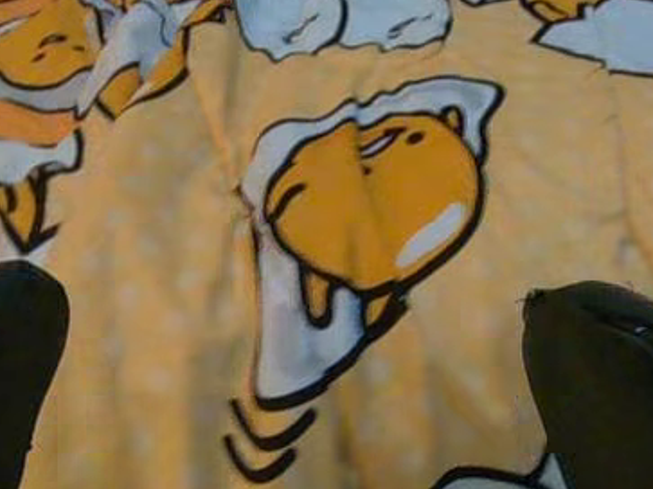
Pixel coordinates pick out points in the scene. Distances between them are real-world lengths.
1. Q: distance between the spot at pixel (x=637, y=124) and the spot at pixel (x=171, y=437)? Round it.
About 31 centimeters.
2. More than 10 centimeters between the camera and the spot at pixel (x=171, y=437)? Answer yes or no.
Yes.
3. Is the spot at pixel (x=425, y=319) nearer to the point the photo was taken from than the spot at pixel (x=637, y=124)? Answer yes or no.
Yes.
